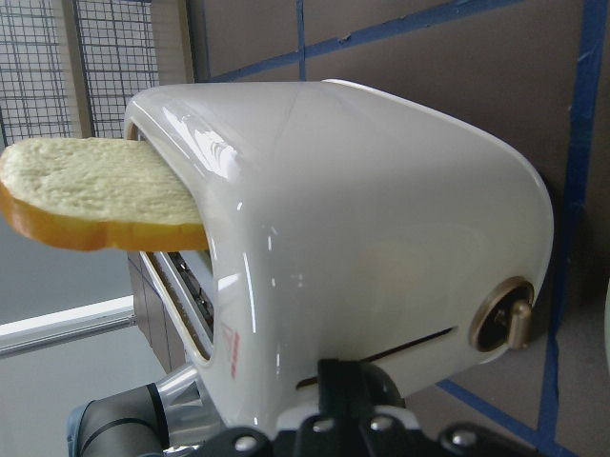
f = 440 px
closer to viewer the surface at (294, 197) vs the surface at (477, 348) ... the surface at (294, 197)
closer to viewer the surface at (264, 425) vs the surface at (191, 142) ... the surface at (264, 425)
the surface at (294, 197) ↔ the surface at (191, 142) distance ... 6.2 cm
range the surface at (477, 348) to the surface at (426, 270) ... 5.5 cm
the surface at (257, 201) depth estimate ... 15.0 cm
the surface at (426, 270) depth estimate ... 17.0 cm
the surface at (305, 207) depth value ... 15.2 cm
